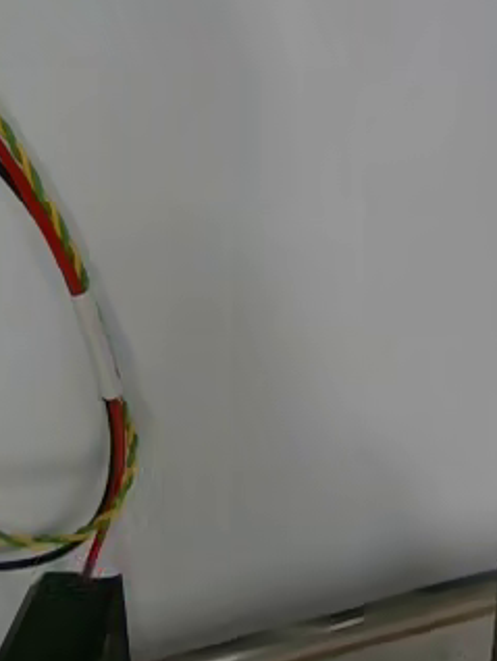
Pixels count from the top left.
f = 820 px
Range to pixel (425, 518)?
About 0.193 meters.

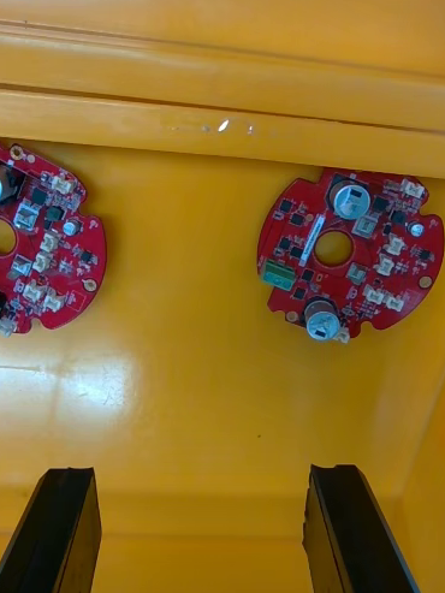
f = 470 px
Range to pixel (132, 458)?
About 0.302 meters.

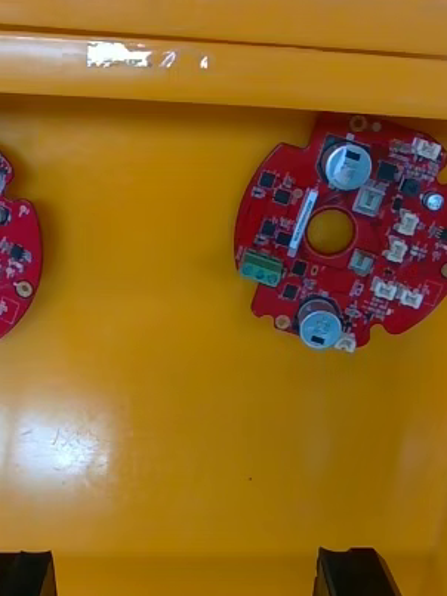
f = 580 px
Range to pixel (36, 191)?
About 0.221 meters.

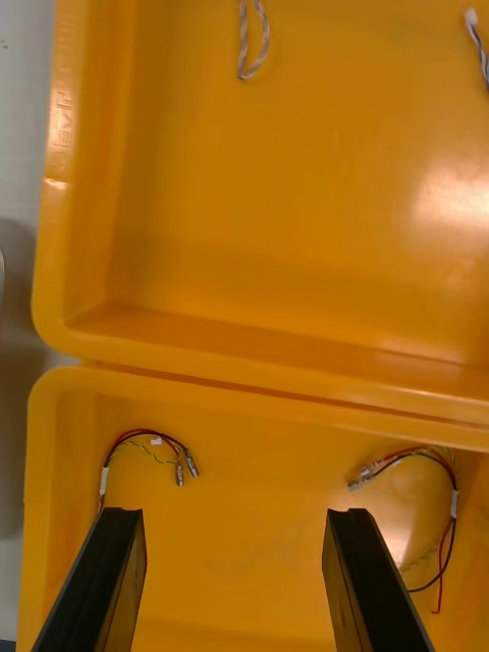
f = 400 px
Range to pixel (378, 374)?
About 0.244 meters.

